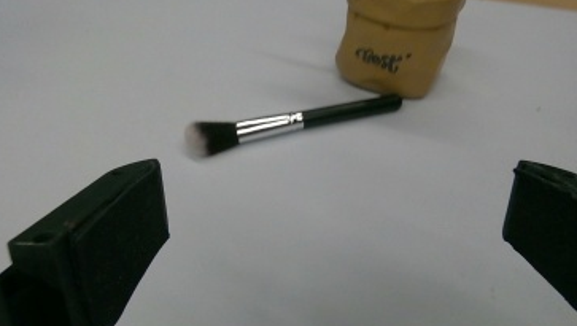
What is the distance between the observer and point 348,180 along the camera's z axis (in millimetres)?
212

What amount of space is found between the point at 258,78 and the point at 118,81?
12.2 centimetres

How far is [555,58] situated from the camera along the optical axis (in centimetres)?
28.0

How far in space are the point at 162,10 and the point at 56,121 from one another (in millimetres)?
189

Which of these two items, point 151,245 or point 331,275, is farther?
point 331,275

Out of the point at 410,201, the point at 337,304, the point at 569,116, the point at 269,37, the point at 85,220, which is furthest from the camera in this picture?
the point at 269,37

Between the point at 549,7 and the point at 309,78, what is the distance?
0.316 meters

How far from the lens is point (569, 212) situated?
0.070 metres

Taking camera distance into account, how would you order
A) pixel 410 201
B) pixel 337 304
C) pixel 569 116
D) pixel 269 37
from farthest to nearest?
pixel 269 37, pixel 569 116, pixel 410 201, pixel 337 304

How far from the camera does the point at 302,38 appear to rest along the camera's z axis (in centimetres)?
32.9

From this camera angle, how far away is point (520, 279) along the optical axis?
16.4 cm

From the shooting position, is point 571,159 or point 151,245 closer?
point 151,245

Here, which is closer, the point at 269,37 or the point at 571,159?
the point at 571,159

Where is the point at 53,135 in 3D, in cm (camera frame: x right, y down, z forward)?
(-17.3, -2.0, 26.1)

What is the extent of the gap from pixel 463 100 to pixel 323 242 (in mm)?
157

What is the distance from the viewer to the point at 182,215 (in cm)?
20.6

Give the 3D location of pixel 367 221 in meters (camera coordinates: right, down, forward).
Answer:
(0.045, 0.033, 0.192)

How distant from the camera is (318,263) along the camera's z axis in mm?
179

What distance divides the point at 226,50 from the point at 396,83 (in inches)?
6.51

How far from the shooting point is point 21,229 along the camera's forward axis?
209 mm

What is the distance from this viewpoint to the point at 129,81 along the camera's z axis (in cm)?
30.1

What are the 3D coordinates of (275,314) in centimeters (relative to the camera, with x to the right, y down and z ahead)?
(-0.6, 7.1, 16.4)

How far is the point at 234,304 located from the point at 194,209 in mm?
64
